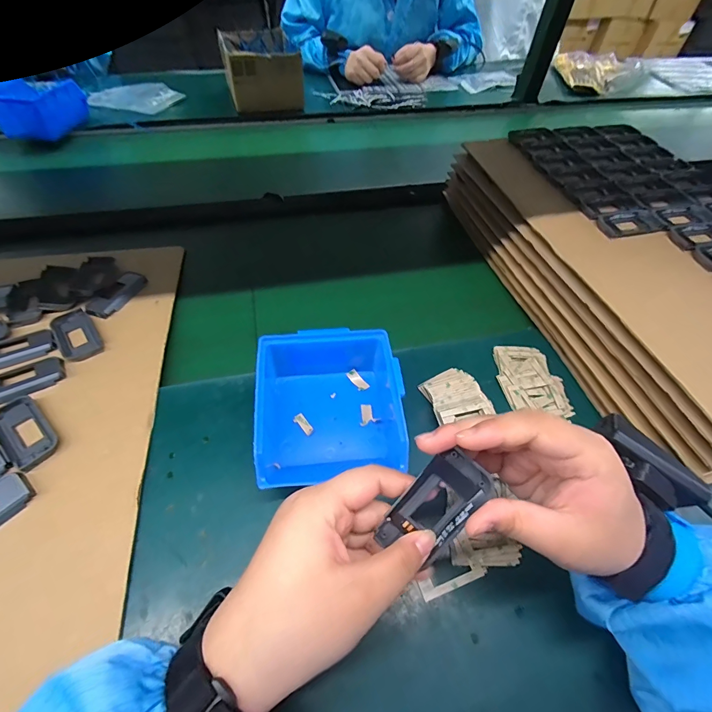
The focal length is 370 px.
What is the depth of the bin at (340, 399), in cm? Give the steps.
Edges: (318, 329), (318, 484)
Actual size ≈ 14.4 cm
Apparent size = 484 - 329 = 155 px
Depth = focal length × actual size / apparent size = 370 × 14.4 / 155 = 34.4 cm
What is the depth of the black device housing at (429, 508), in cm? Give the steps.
Edges: (463, 451), (381, 548)
Actual size ≈ 7.6 cm
Apparent size = √((463 - 381)² + (548 - 451)²) = 127 px
Depth = focal length × actual size / apparent size = 370 × 7.6 / 127 = 22.1 cm
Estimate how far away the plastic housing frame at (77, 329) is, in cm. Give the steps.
Edges: (65, 313), (87, 358)
Actual size ≈ 5.6 cm
Apparent size = √((87 - 65)² + (358 - 313)²) = 50 px
Depth = focal length × actual size / apparent size = 370 × 5.6 / 50 = 41.4 cm
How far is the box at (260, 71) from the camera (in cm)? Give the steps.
Edges: (261, 30), (260, 114)
Actual size ≈ 19.1 cm
Apparent size = √((261 - 260)² + (114 - 30)²) = 84 px
Depth = focal length × actual size / apparent size = 370 × 19.1 / 84 = 84.1 cm
